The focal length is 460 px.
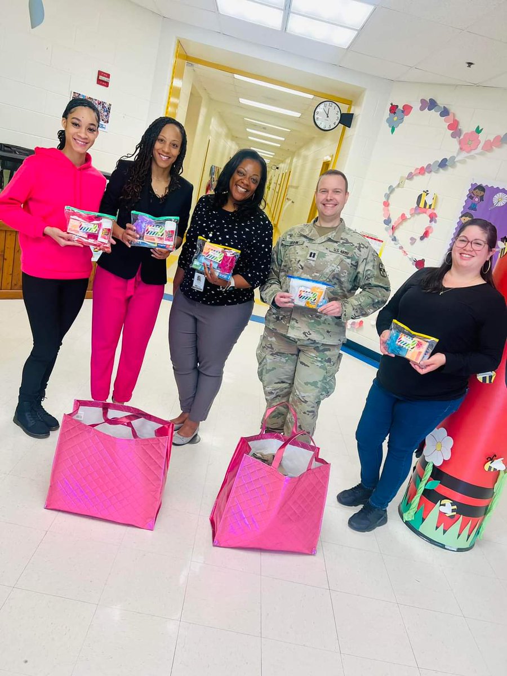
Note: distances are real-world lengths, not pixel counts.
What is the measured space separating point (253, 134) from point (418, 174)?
9.45 m

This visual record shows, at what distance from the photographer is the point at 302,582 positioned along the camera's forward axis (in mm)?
1771

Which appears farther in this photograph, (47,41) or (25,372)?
(47,41)

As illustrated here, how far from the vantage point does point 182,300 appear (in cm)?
226

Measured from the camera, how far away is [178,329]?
229 cm

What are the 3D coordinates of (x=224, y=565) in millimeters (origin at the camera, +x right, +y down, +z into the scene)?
(-111, 871, 1749)

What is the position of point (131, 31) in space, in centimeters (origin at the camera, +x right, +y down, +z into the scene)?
(-123, -309, 461)

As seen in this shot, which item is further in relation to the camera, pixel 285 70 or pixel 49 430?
pixel 285 70

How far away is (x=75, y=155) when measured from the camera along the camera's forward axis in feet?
6.55

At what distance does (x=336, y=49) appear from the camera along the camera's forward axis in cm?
456

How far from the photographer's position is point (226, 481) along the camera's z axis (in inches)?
75.7

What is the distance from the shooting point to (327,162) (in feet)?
22.9

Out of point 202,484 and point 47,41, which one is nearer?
point 202,484

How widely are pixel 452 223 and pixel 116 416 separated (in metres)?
4.01

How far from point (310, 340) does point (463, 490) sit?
0.99 metres

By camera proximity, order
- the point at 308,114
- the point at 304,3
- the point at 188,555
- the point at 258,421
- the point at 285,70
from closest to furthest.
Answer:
the point at 188,555, the point at 258,421, the point at 304,3, the point at 285,70, the point at 308,114

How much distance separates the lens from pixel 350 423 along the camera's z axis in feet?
10.9

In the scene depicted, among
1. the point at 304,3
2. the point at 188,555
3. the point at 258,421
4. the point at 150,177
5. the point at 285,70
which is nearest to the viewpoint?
the point at 188,555

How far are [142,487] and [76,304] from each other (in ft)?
3.07

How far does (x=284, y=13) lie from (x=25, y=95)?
2461mm

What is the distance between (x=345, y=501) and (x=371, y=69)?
4470 mm

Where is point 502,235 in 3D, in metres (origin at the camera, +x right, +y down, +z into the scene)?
(2.28, -0.94, 4.18)

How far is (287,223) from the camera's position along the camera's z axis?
11656 mm
